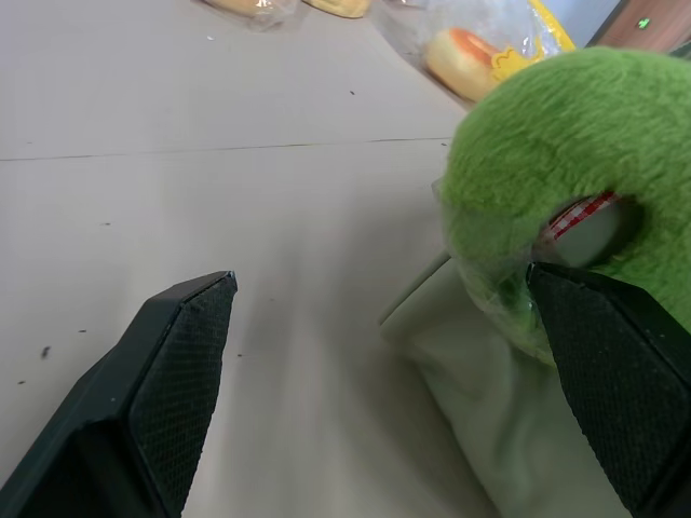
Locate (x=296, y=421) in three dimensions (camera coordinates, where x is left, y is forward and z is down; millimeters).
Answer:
(17, 136, 53)

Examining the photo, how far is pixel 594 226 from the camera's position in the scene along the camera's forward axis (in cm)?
9.2

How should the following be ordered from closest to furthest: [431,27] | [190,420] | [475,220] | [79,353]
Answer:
[190,420]
[475,220]
[79,353]
[431,27]

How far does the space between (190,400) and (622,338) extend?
73mm

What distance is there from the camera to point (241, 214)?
0.191 meters

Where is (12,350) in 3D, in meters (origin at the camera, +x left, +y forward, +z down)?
(0.095, 0.118, 0.026)

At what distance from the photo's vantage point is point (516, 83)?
0.291 ft

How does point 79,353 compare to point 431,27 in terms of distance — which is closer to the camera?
point 79,353

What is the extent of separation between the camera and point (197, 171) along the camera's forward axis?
19.9cm

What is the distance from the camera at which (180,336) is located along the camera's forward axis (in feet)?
0.235

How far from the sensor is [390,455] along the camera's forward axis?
0.463 ft

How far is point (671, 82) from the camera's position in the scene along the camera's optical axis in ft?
0.260

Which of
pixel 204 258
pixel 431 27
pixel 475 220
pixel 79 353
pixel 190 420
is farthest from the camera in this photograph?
pixel 431 27

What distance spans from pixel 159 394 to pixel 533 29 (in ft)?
1.509

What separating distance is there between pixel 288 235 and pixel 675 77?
0.147 meters

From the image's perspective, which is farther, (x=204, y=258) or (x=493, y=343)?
(x=204, y=258)

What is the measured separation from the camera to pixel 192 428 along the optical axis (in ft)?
0.241

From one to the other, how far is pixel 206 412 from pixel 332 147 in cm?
20.2

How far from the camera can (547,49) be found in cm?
39.7

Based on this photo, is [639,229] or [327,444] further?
[327,444]

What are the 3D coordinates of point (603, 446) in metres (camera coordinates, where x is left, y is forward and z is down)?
(-0.045, 0.074, 0.033)

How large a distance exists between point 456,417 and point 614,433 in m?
0.080

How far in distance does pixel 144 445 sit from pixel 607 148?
3.73 inches
